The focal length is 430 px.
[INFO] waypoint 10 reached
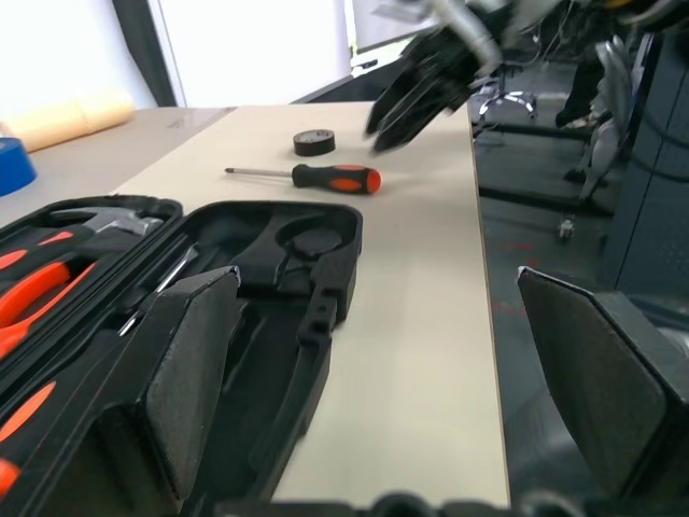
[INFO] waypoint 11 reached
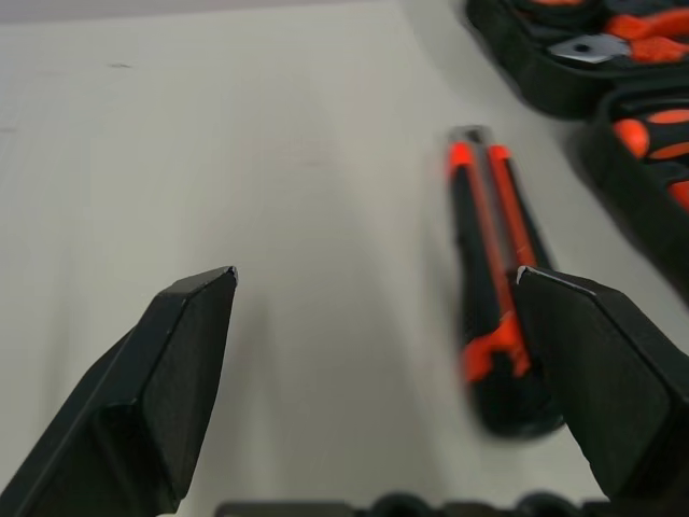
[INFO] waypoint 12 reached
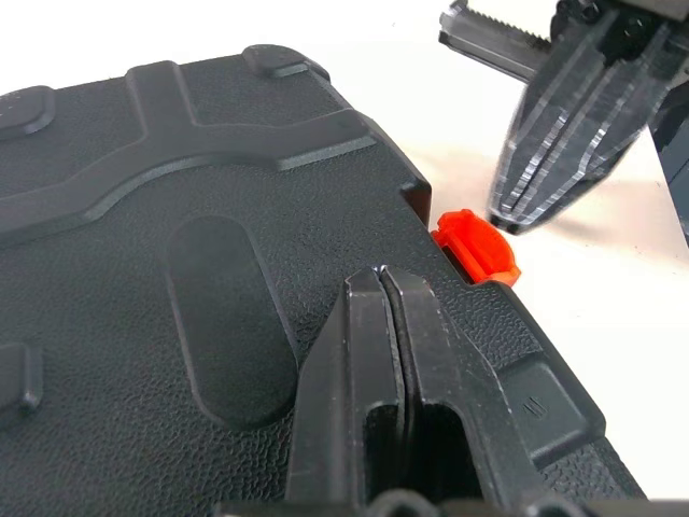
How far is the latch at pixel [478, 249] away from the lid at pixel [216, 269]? 7 centimeters.
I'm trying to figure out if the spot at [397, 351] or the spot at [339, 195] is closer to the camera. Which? The spot at [397, 351].
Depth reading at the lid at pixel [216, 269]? 11 centimeters.
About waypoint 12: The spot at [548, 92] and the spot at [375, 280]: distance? 7 centimeters.
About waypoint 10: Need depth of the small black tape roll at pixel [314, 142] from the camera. 49 centimeters.
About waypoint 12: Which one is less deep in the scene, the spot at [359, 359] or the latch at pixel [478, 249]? The spot at [359, 359].
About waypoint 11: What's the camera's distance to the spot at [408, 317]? 15 centimeters.
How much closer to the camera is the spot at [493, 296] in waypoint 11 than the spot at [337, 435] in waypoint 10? 3 centimeters.
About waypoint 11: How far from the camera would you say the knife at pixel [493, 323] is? 15 centimeters.
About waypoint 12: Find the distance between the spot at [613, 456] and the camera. 9 centimeters.
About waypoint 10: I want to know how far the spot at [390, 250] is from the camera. 31 centimeters.
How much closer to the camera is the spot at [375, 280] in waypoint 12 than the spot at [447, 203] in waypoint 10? 27 centimeters.
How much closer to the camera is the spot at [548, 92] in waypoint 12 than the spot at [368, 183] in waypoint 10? 27 centimeters.
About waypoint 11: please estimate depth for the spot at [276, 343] 14 centimeters.
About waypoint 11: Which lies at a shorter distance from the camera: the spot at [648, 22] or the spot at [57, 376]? The spot at [57, 376].
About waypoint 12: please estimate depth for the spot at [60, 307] 10 centimeters.
